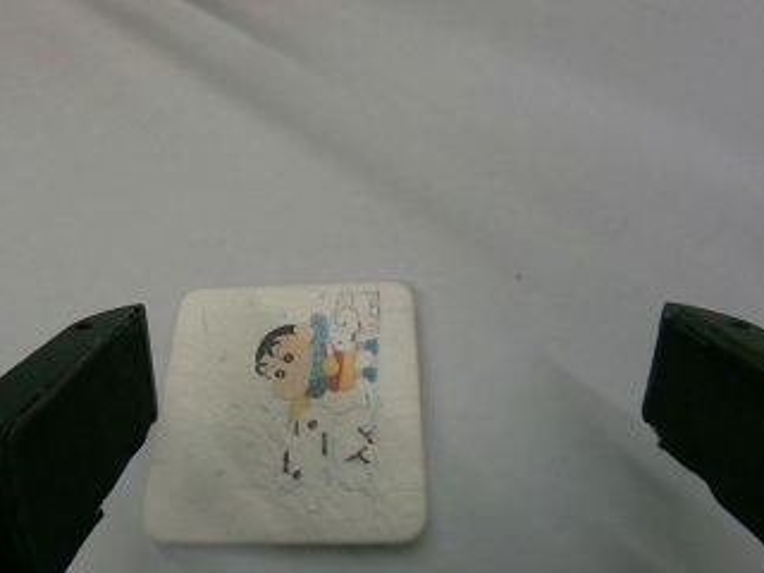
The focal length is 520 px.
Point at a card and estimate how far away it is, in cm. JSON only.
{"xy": [287, 414], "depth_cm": 11.4}
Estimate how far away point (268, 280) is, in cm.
13.6
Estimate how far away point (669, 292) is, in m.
0.13
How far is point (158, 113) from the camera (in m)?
0.17
